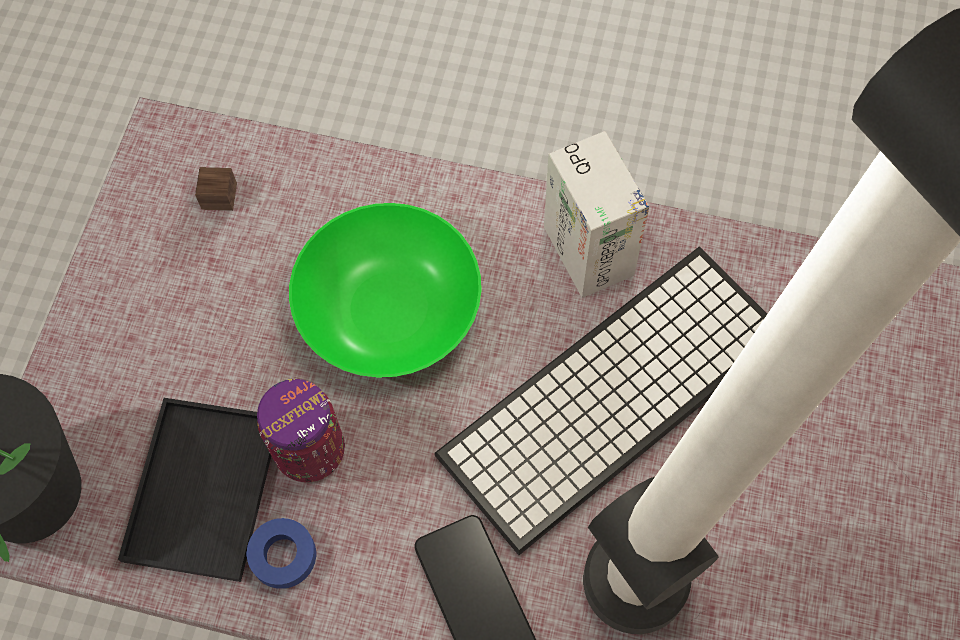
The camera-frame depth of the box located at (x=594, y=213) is 1.20 metres.
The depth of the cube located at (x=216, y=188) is 1.35 metres.
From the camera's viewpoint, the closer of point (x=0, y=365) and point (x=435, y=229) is point (x=435, y=229).
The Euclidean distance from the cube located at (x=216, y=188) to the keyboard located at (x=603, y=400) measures 0.47 metres.
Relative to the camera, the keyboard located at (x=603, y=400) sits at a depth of 1.27 metres.
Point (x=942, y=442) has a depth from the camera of 1.26 metres.
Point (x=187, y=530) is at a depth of 1.23 metres.
